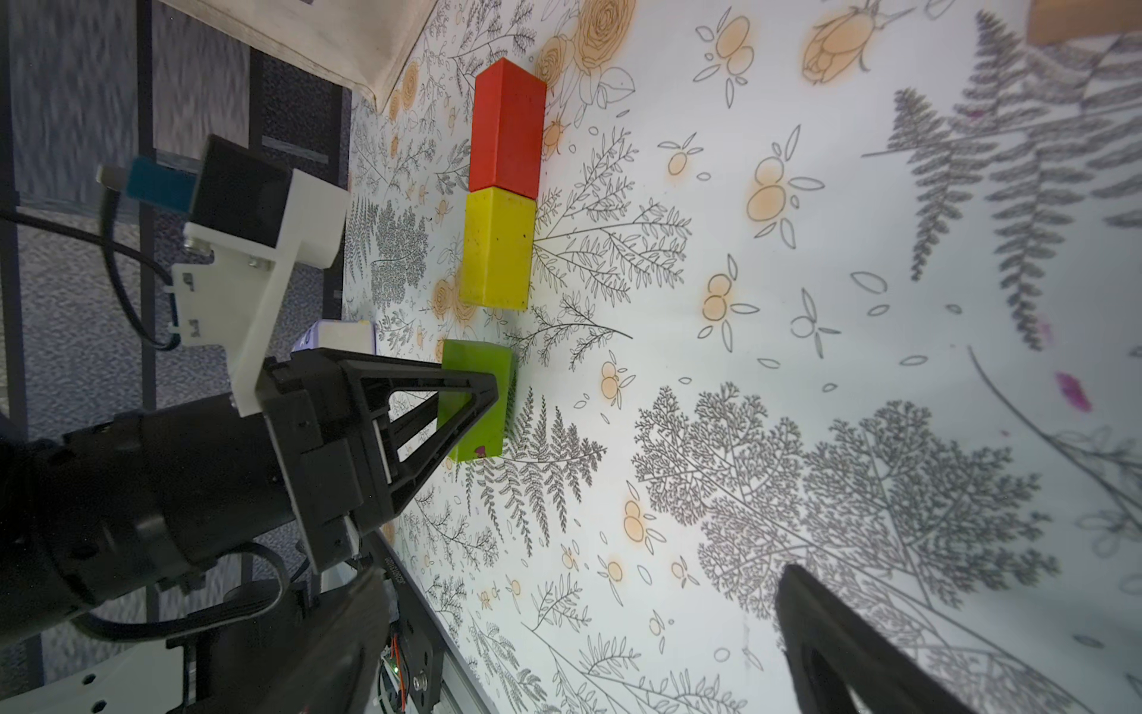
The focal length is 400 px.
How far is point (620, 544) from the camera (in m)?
0.185
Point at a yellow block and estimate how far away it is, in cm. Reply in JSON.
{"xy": [501, 214], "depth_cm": 21.9}
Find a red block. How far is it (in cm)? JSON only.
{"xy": [509, 93], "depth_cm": 21.2}
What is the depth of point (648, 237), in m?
0.174
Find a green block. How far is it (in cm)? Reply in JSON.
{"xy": [466, 355], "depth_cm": 21.8}
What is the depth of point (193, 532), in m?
0.143
